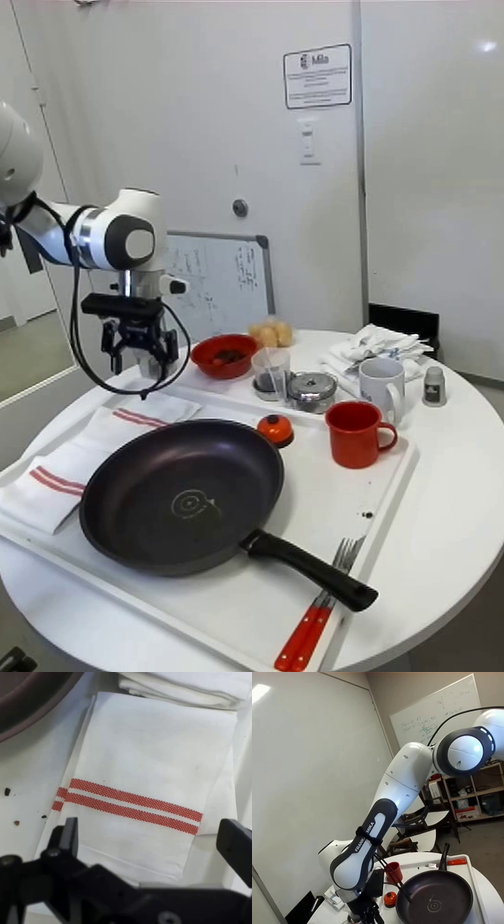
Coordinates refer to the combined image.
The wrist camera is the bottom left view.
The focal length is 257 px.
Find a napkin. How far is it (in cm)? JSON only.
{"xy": [143, 766], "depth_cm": 25.1}
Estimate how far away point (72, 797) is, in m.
0.250
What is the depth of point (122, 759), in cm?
24.9
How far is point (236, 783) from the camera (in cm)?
27.8
